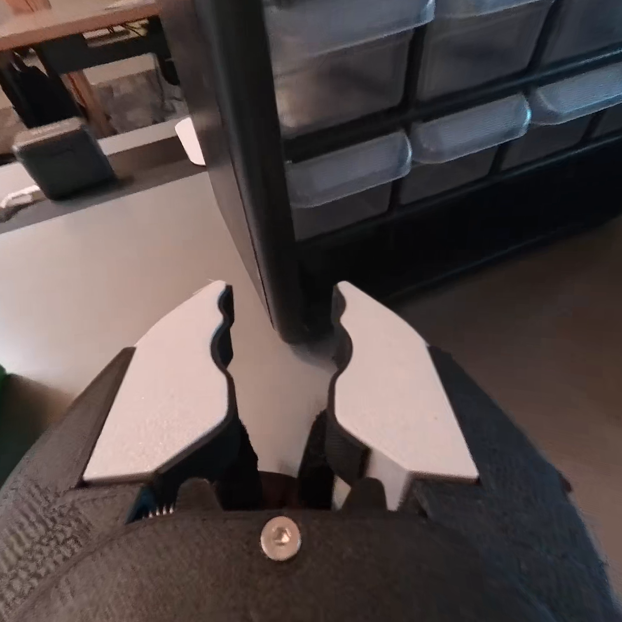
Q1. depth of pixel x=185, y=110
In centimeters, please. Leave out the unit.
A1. 243.9

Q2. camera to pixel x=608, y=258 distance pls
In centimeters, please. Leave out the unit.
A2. 23.2

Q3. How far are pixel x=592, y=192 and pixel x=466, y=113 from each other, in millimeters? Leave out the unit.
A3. 151

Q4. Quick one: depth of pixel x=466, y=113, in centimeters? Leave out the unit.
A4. 14.5

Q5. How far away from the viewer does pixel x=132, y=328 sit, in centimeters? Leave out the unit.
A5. 21.8

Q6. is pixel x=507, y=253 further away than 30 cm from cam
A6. No

